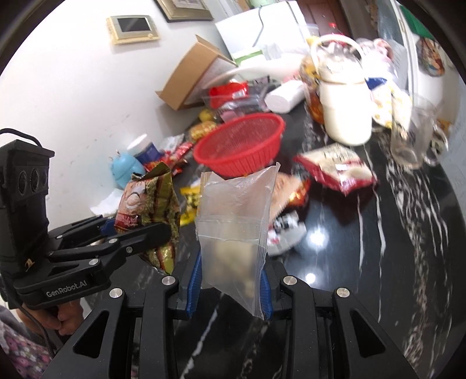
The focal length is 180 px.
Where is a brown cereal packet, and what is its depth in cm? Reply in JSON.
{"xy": [149, 200], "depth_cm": 12.8}
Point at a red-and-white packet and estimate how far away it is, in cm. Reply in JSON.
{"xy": [335, 166], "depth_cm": 20.0}
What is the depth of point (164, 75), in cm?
56.0
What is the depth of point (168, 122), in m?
0.615
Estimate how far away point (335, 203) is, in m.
0.210
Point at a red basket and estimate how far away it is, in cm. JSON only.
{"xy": [241, 146], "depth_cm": 38.9}
